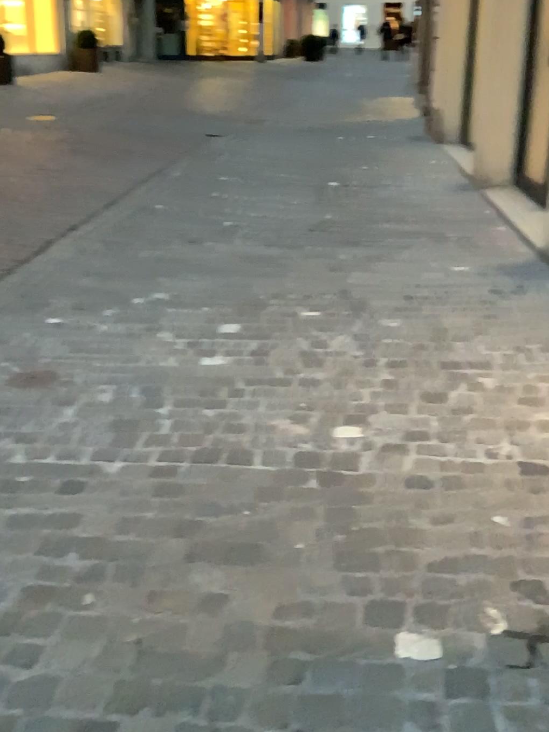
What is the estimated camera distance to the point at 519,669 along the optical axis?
1.81 meters

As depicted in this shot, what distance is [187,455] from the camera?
272 cm

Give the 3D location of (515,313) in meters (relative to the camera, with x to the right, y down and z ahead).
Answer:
(1.10, -0.24, 3.95)

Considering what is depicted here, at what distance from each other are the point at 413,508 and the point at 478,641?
567 millimetres

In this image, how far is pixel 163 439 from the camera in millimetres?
2826

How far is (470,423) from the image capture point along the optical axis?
9.56ft

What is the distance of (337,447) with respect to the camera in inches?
109

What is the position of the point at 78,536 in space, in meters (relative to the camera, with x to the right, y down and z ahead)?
(-0.51, 0.44, 2.31)

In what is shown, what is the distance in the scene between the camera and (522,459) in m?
2.66

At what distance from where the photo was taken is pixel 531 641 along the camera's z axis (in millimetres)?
1893

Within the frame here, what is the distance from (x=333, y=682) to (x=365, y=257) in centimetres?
342

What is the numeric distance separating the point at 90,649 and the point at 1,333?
2.23 m

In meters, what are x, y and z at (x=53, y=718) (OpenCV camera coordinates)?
(-0.42, 0.67, 1.73)

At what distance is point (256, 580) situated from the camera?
2.11m

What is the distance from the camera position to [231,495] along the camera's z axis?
2.49 metres

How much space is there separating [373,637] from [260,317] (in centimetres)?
220
